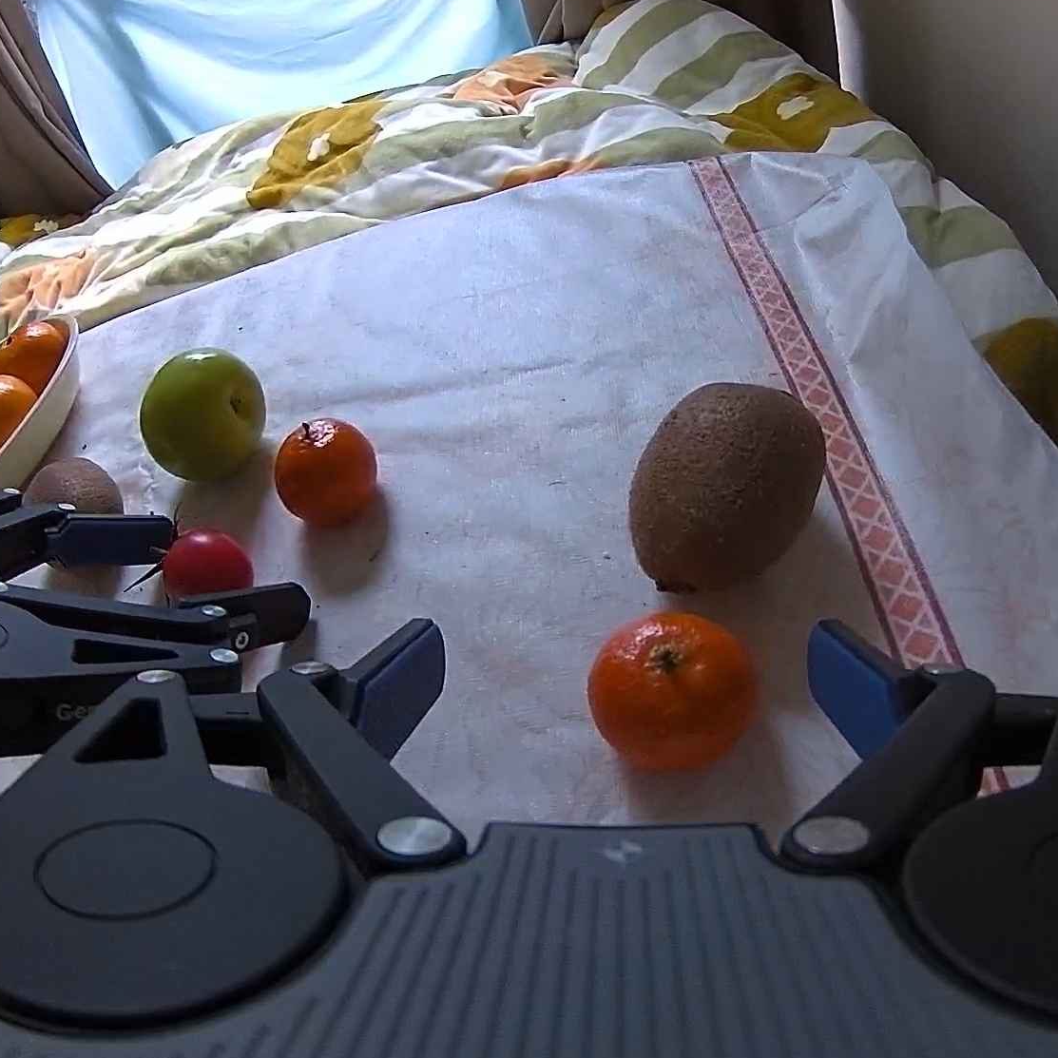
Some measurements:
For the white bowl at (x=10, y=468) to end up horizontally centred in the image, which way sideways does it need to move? Right
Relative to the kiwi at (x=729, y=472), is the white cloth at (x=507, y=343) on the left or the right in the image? Left
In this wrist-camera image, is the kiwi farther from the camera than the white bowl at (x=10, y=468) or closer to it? Closer
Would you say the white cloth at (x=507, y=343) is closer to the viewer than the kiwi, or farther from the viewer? Farther
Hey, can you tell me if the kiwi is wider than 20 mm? Yes
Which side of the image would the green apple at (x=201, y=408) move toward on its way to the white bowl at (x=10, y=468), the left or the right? Left
